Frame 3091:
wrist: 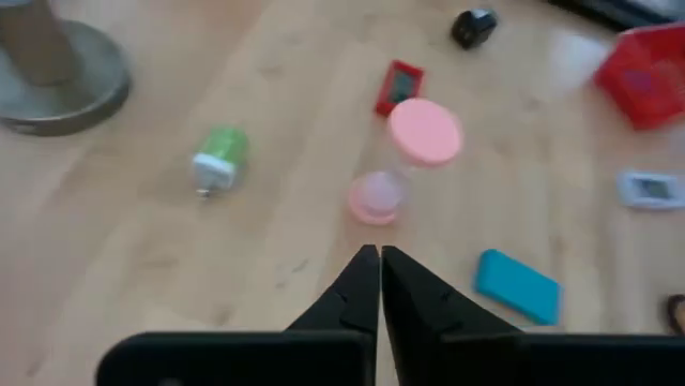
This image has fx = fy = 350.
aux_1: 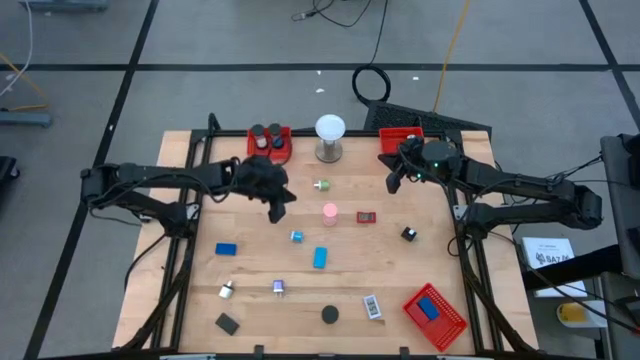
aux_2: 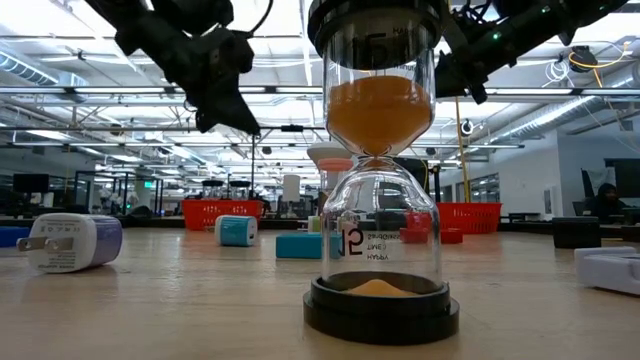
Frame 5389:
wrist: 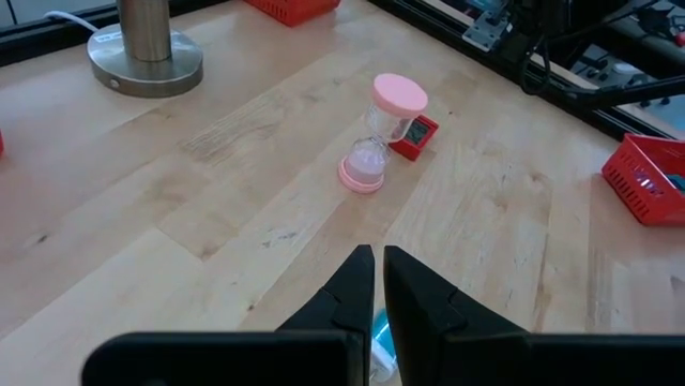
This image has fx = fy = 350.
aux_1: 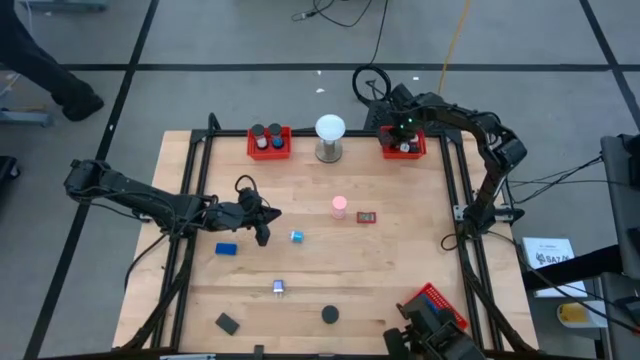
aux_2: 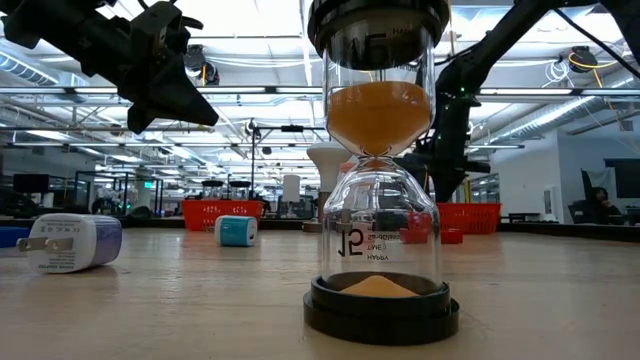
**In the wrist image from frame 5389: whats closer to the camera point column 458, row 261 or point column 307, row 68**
point column 458, row 261

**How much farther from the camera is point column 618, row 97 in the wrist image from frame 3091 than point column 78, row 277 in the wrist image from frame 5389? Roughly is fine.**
20 centimetres

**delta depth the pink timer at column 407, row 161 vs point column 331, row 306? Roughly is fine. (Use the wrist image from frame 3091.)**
approximately 12 centimetres

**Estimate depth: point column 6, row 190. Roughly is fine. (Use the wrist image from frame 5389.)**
approximately 23 centimetres

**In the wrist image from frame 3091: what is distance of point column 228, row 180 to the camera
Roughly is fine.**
approximately 24 centimetres

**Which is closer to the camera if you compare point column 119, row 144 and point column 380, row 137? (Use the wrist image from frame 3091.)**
point column 119, row 144

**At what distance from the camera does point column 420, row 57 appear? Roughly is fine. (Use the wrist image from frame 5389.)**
approximately 53 centimetres

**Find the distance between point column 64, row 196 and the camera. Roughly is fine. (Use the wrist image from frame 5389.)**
approximately 24 centimetres

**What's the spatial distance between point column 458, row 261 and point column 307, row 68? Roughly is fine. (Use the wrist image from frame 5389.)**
approximately 28 centimetres

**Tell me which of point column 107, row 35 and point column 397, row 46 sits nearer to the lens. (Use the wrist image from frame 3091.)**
point column 107, row 35

